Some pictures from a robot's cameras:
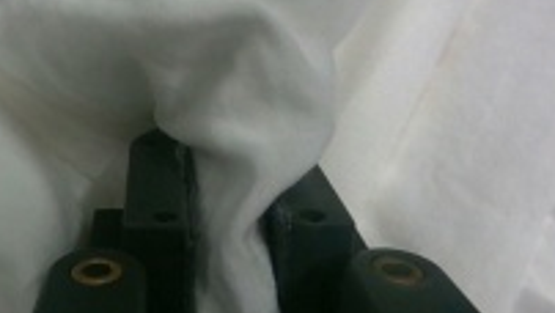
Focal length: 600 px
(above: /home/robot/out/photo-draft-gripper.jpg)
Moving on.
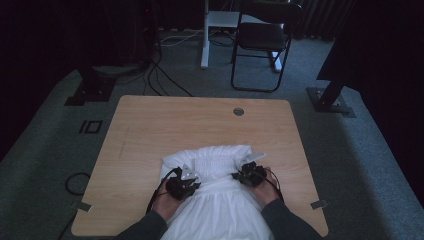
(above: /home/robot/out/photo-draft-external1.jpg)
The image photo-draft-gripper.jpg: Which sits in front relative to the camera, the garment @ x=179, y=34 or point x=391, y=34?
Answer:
the garment @ x=179, y=34
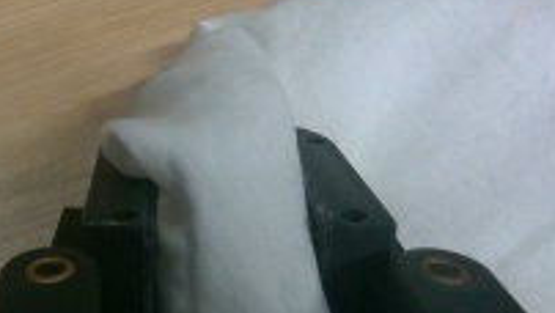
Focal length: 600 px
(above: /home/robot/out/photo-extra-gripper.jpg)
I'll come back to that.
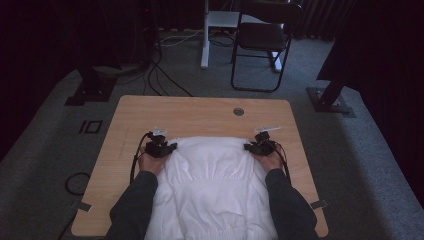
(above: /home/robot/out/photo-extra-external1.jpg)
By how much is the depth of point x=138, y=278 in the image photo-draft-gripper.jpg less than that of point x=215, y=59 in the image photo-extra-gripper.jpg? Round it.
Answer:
3 centimetres
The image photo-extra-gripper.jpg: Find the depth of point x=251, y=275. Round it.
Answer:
8 centimetres
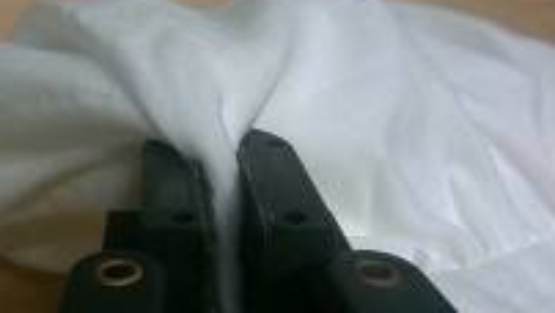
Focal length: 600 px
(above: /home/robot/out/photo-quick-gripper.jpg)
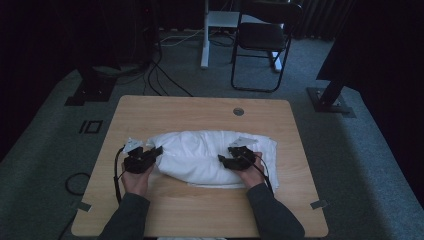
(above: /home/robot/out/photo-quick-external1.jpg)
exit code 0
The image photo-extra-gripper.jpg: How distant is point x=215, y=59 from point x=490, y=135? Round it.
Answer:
7 centimetres
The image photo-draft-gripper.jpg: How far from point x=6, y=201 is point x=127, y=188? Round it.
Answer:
4 centimetres
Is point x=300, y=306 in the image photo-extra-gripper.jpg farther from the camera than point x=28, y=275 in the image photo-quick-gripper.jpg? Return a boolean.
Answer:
false
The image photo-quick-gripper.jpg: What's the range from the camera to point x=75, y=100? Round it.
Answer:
10 centimetres
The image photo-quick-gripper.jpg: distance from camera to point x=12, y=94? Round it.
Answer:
11 centimetres
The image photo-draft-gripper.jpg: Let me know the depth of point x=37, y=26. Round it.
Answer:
9 centimetres
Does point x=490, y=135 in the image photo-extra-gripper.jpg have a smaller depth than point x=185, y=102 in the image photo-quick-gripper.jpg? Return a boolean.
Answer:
false
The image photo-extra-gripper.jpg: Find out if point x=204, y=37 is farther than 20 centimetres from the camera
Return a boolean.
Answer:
false
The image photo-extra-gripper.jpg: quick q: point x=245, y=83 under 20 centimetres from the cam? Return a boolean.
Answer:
true
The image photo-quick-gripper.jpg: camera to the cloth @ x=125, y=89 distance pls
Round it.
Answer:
11 centimetres
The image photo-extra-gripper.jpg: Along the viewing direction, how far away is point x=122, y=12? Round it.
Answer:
14 centimetres
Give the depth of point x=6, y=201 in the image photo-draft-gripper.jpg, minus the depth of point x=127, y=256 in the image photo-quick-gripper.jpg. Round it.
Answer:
3 centimetres
